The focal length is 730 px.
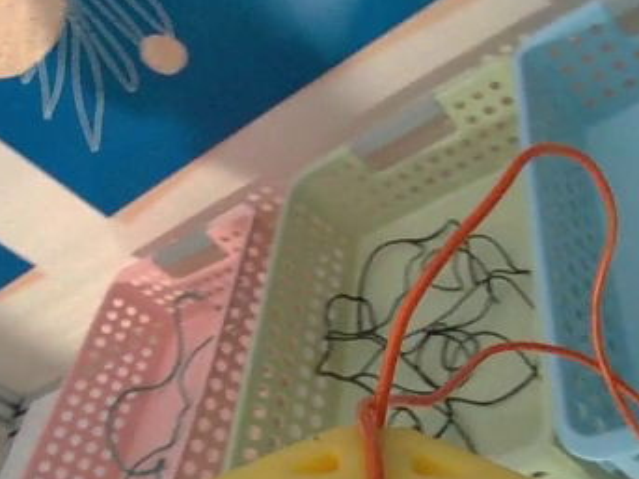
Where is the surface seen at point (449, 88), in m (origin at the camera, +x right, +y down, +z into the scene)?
(0.091, -0.105, 0.501)

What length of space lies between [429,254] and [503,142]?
0.098 m

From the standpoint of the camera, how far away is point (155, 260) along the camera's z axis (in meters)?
0.689

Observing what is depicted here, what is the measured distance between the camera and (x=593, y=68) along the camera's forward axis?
462mm

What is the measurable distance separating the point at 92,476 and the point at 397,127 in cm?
39.2

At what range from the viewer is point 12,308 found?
0.838m

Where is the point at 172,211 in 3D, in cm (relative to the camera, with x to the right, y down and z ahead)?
(-13.5, -2.7, 68.9)

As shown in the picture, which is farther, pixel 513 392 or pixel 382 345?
pixel 382 345

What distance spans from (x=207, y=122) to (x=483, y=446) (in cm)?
34.1

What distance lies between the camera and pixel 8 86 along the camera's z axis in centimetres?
60.3

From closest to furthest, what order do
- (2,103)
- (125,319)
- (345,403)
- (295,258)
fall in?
1. (345,403)
2. (295,258)
3. (2,103)
4. (125,319)

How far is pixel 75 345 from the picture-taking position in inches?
34.66

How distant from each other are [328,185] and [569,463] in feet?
1.047

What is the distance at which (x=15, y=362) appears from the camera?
0.925 m

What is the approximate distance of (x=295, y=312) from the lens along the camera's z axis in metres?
0.525

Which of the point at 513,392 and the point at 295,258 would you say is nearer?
the point at 513,392

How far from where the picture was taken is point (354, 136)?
551 mm

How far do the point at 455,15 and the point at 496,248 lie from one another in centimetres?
16.6

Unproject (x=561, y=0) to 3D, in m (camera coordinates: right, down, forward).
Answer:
(0.166, -0.164, 0.485)

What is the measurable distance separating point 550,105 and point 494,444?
0.702ft

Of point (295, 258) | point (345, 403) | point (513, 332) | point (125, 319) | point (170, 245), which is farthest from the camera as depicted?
point (125, 319)

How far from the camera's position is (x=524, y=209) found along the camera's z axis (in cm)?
49.9

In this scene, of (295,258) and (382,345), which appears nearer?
(382,345)
